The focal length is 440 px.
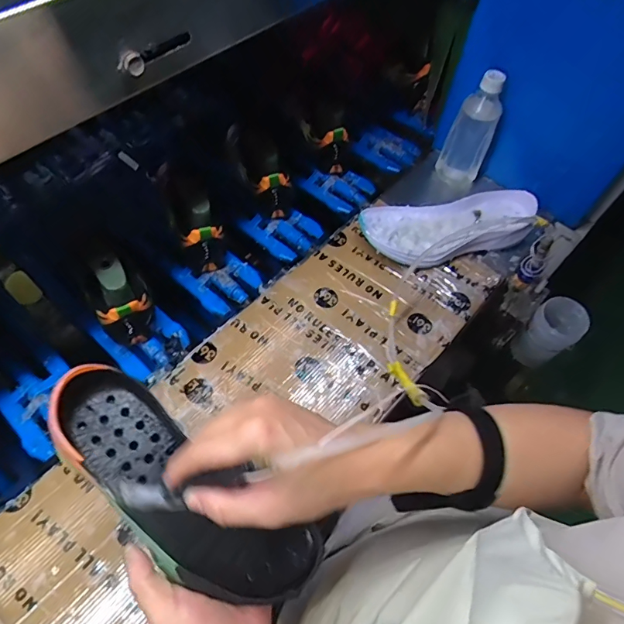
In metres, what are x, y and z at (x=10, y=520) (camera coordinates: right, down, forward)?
(-0.314, 0.218, 0.457)

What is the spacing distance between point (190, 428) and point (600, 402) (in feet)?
5.225

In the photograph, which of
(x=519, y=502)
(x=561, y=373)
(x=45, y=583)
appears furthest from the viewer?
(x=561, y=373)

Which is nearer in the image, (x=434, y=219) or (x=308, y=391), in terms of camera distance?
(x=308, y=391)

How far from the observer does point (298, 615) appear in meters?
0.387

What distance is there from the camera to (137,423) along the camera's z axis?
0.380 m

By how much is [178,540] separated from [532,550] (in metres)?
0.265

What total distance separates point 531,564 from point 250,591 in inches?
8.43

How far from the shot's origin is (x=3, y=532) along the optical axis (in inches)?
17.77

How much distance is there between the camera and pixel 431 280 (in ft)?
2.142

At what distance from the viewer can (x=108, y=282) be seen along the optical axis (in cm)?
51.1

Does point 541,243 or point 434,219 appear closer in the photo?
point 541,243

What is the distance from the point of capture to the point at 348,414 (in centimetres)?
53.1

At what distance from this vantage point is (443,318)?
2.009ft

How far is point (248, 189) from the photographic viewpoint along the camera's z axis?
2.415 ft

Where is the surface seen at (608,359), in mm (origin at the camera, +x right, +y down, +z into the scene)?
(978, 157, 1446)

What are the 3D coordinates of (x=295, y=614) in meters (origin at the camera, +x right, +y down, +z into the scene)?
(-0.015, 0.268, 0.388)

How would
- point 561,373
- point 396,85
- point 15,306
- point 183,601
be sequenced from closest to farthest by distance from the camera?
1. point 183,601
2. point 15,306
3. point 396,85
4. point 561,373

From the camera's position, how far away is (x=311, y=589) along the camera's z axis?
0.402m

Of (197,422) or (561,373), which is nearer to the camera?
(197,422)

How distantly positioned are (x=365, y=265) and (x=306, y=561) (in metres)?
0.415

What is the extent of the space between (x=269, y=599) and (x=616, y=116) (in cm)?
69.2

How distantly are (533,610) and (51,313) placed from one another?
27.21 inches
